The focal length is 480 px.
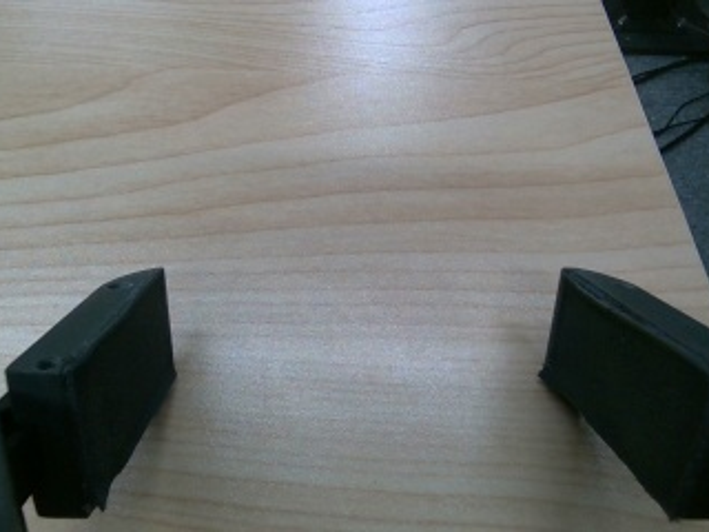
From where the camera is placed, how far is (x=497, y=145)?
14.3 centimetres

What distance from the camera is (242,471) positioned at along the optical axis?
9.6cm

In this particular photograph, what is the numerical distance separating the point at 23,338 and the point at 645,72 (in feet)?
5.46

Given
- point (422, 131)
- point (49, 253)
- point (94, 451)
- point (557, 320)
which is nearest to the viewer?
point (94, 451)

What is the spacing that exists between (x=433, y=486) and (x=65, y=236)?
0.344ft

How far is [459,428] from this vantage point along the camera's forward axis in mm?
104

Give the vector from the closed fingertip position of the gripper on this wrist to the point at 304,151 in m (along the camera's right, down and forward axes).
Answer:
(-0.015, -0.041, 0.023)

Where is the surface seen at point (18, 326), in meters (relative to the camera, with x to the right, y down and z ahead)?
(-0.077, 0.014, 0.105)

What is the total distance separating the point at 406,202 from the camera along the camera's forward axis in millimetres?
131

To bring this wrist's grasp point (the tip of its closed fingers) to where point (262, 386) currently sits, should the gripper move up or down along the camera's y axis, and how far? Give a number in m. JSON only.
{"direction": "down", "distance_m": 0.018}

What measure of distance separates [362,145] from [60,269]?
0.09m

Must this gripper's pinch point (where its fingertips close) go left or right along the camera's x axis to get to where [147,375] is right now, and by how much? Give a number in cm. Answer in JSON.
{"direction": "left", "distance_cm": 3.6}

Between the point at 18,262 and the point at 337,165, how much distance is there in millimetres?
86

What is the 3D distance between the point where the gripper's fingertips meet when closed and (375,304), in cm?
0.5

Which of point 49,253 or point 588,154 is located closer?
point 49,253

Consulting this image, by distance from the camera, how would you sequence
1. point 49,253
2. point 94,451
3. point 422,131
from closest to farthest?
point 94,451 < point 49,253 < point 422,131

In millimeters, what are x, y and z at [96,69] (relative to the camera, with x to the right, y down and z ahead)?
(-81, -62, 145)

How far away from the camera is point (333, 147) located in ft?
0.45

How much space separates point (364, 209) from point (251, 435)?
2.49 inches

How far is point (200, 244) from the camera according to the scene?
0.12 meters

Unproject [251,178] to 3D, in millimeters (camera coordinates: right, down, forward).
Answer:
(-28, -24, 130)

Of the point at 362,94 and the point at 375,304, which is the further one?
the point at 362,94

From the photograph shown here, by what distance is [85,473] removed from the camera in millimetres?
62

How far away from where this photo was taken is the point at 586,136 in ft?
0.48

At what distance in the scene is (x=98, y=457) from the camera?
0.210 ft

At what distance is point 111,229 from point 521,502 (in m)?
0.11
